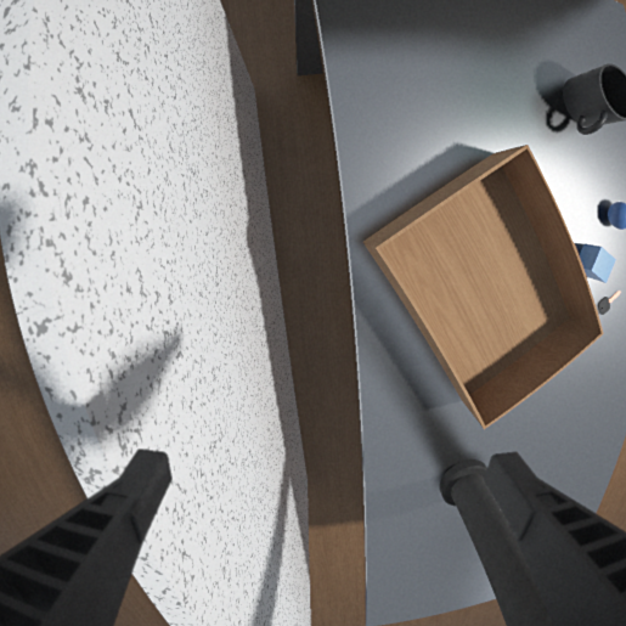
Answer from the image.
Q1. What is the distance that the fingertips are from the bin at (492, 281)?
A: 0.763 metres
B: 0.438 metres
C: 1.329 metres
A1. B

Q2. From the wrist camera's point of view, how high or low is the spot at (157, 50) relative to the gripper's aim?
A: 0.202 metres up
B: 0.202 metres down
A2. A

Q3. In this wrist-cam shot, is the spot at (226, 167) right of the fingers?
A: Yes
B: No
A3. B

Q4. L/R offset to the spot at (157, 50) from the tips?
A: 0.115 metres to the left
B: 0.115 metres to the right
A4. A

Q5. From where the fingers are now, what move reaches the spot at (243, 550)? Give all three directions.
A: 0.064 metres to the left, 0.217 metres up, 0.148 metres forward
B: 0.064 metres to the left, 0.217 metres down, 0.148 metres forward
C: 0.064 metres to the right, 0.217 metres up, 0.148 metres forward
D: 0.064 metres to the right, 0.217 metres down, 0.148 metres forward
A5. B

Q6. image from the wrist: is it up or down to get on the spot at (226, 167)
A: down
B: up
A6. B

